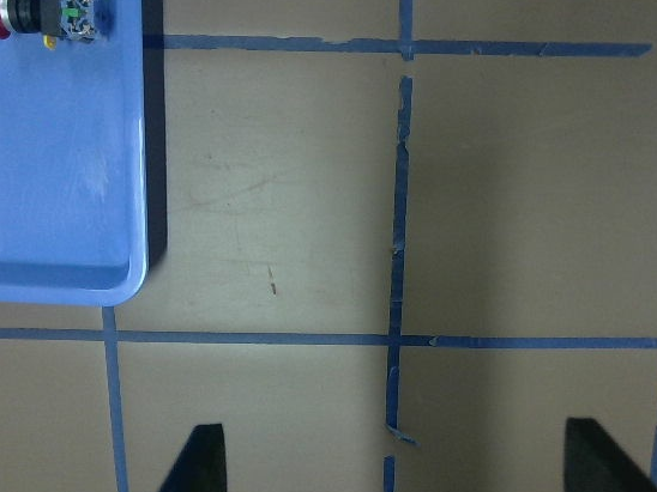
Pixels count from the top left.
Who is nearer to the camera, the point at (372, 390) or the point at (656, 60)?
=> The point at (656, 60)
Depth estimate for the point at (137, 274), please. In cm, please.
=> 44 centimeters
Distance of the point at (79, 71) from the lens (cm)?
=> 43 centimeters
Report the depth value at the point at (348, 2). In cm, please.
=> 41 centimeters
